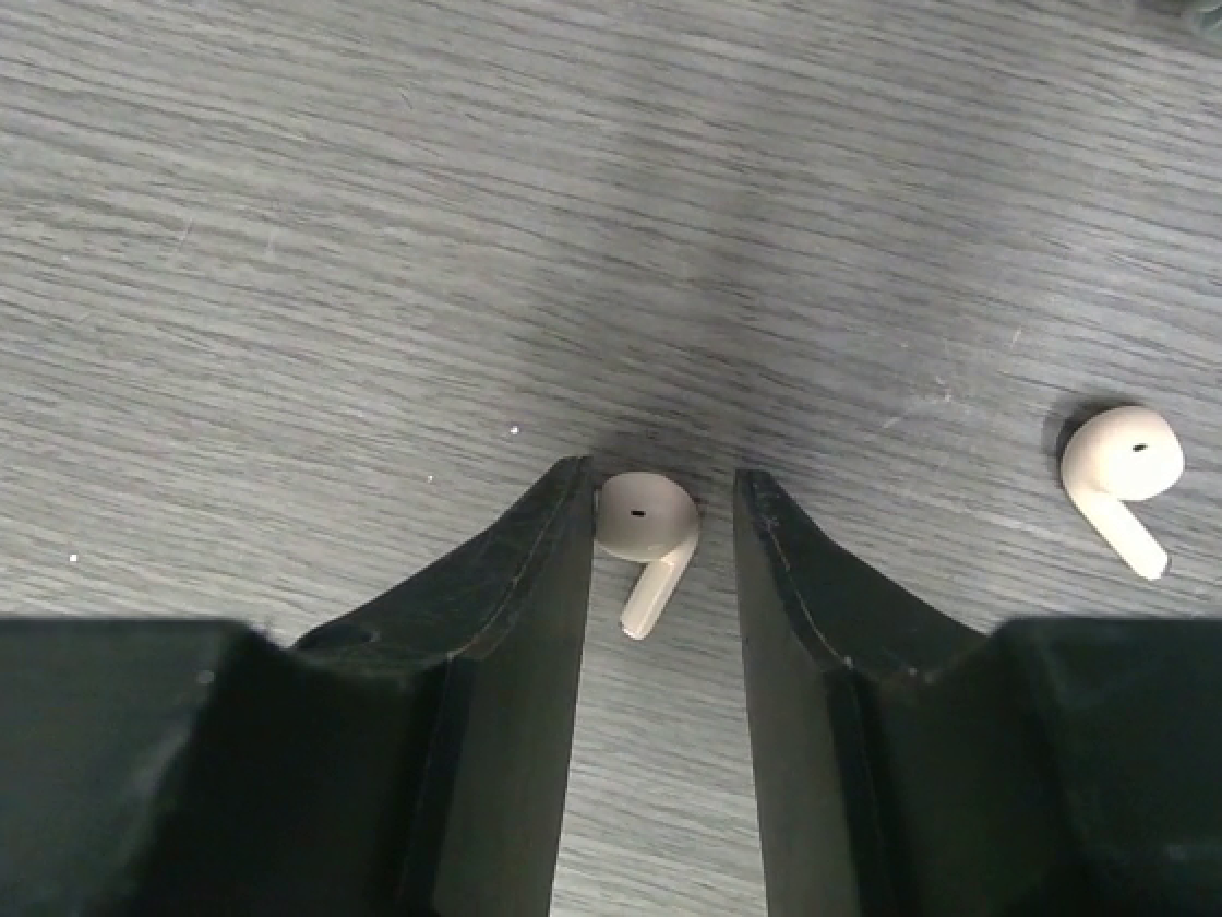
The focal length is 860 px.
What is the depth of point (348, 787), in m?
0.05
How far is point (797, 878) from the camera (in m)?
0.08
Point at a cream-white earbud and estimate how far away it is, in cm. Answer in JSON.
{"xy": [1120, 457], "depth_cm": 13.5}
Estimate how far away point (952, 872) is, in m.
0.04
